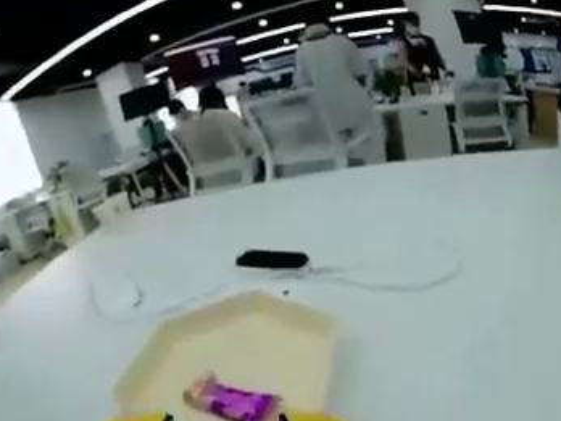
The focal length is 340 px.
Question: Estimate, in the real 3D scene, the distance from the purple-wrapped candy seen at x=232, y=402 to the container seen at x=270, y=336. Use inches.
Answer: 4.0 in

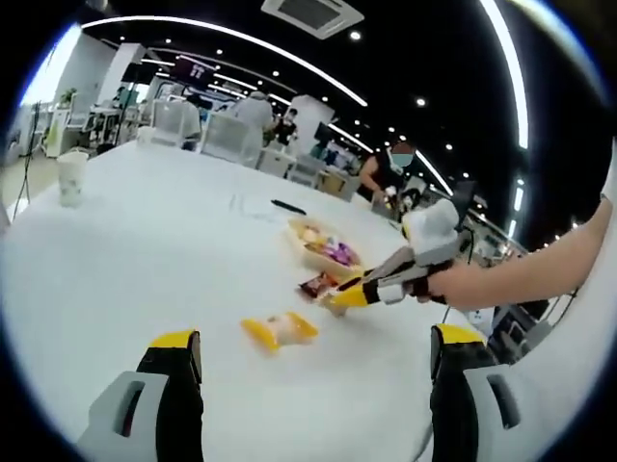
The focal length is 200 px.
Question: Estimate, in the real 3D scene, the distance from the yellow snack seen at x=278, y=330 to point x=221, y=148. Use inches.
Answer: 70.3 in

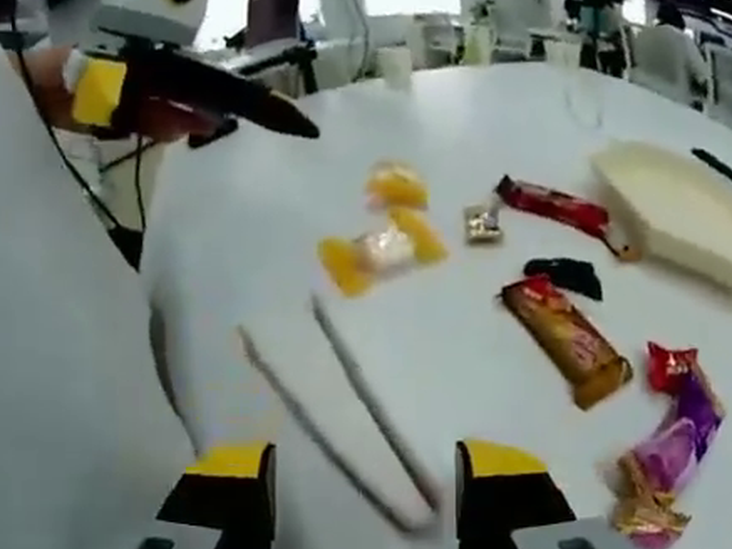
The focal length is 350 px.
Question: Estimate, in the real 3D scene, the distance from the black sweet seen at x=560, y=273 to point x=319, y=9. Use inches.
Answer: 190.1 in

